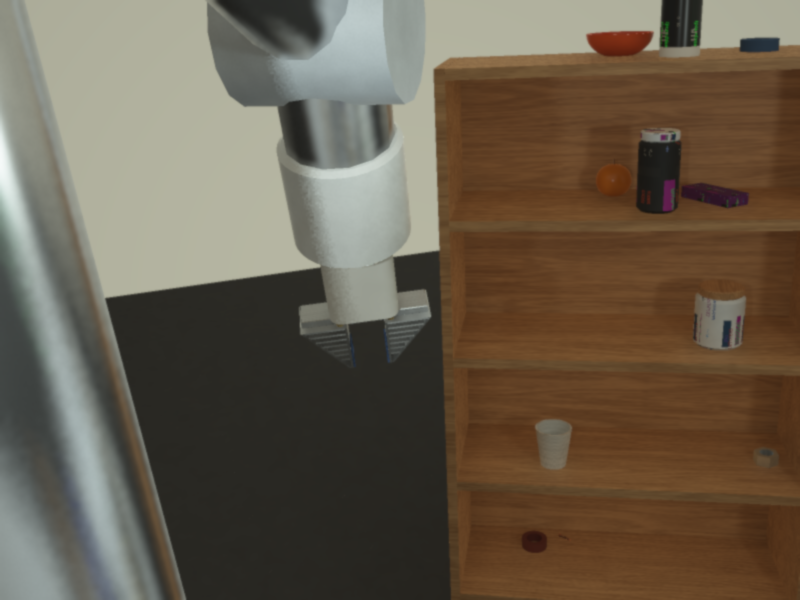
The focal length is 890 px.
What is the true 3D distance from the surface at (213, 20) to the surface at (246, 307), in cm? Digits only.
381
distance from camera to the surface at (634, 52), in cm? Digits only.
146
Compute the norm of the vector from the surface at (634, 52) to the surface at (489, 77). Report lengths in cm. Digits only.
26
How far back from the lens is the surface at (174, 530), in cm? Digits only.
244
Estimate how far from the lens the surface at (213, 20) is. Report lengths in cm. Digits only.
44
